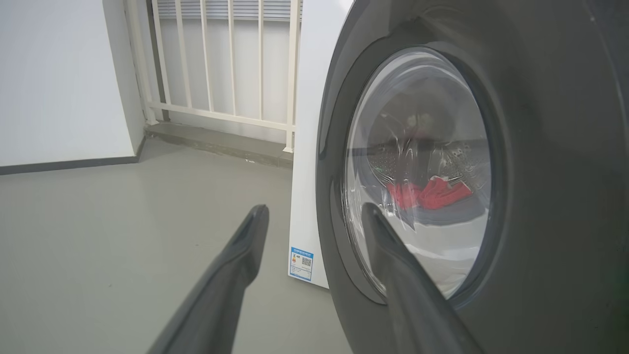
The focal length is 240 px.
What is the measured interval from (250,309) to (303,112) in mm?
518

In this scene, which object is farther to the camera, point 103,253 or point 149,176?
point 149,176

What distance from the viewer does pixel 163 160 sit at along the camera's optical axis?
55.87 inches

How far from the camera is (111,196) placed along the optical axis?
1027 mm

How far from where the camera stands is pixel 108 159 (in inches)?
51.94

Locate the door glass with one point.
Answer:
(425,192)

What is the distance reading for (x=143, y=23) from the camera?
1.180 meters

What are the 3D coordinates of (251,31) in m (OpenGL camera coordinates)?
(-0.287, 0.643, -1.064)

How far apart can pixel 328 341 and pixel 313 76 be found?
1.952ft

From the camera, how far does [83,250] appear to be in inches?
28.73

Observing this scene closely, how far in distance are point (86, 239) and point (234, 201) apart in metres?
0.517

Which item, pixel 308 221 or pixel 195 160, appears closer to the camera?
pixel 308 221

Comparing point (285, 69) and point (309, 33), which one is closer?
point (309, 33)

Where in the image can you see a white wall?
(54, 78)

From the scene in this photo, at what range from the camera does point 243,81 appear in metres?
1.195

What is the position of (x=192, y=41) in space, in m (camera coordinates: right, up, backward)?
(-0.610, 0.654, -1.155)

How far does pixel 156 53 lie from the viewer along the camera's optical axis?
49.11 inches

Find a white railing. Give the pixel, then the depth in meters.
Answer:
[231, 59], 1.133 meters

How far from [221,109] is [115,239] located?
0.791 metres

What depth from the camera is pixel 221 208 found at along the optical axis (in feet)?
3.278
